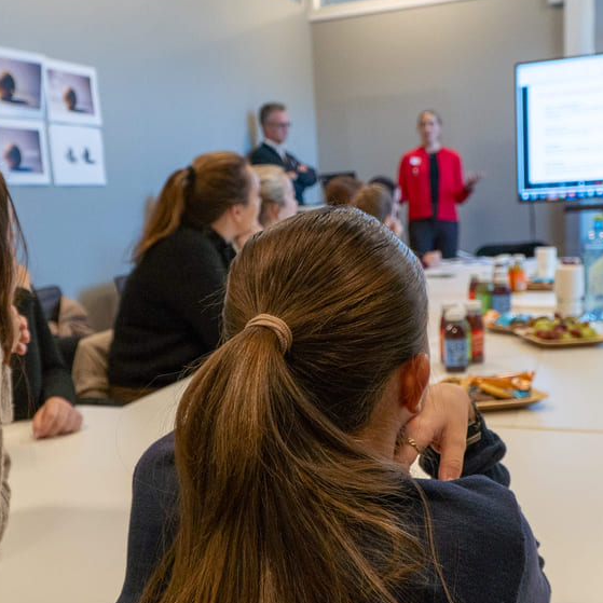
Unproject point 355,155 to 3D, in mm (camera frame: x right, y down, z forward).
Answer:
(512, -1382, 7288)

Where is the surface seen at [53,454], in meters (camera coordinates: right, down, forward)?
(-0.46, 0.28, 1.41)

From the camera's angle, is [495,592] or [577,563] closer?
[495,592]

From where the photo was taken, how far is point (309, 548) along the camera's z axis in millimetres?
619

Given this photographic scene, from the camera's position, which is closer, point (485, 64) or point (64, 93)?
point (64, 93)

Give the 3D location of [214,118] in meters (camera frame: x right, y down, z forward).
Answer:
(-0.62, -1.29, 5.41)

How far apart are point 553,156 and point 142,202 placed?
2.68m

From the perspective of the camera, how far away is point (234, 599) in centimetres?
61

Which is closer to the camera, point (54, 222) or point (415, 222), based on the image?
point (54, 222)

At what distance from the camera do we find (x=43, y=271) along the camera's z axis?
3.78 metres

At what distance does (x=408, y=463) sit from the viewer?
2.77ft

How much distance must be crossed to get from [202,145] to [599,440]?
436cm

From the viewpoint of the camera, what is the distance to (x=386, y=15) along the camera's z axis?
7.03 meters

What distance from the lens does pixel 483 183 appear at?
695 cm

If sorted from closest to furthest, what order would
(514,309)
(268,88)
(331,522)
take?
(331,522) < (514,309) < (268,88)

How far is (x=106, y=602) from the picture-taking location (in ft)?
2.93

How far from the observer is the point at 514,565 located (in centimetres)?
66

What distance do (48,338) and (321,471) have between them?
1.40 meters

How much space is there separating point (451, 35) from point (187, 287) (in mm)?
5536

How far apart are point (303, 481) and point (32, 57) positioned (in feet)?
11.8

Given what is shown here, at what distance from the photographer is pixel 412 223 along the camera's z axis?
6436 mm

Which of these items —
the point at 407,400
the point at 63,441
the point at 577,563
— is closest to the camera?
the point at 407,400

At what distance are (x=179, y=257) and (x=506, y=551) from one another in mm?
1589
